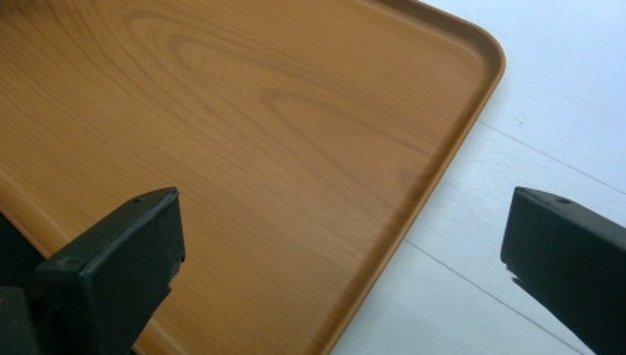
So which is further, the tray @ <256, 149> or pixel <397, 255>?
tray @ <256, 149>
Which is the closer of the two, pixel <369, 246> or pixel <312, 41>?
pixel <369, 246>
distance camera the white table @ <533, 95>
[m] Leave out the unit.
0.219
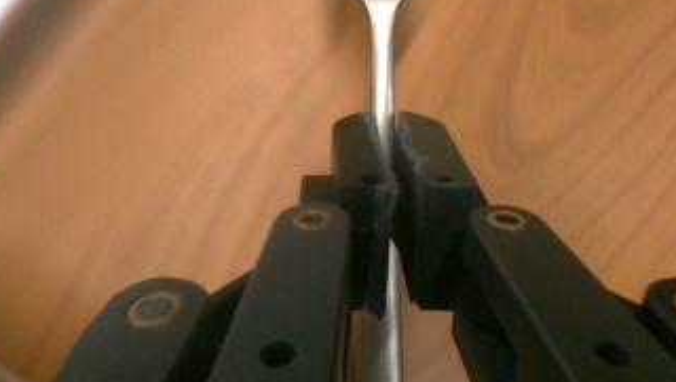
So which is further, pixel <497, 180> or pixel <362, 129>?
pixel <497, 180>
Which is the closer of the two, pixel <601, 180> or pixel <284, 226>?
pixel <284, 226>
distance camera the fork @ <385, 60>
[m] Leave out the unit.
0.114
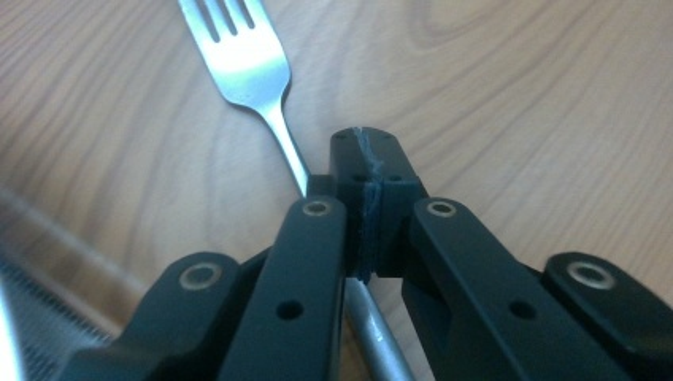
Which is the closer of the two, pixel <421, 197> or pixel <121, 18>?
pixel <421, 197>
distance camera the fork @ <254, 72>
[m] Leave out the unit.
0.109
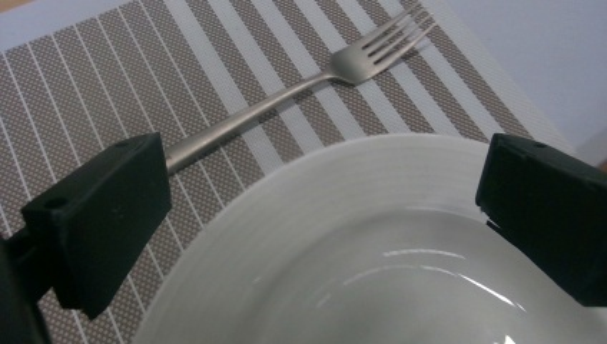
Which is the closer of the two, the plate @ <372, 242> or the placemat @ <86, 92>?
plate
distance camera pixel <214, 79>
[m] Leave out the unit.
0.164
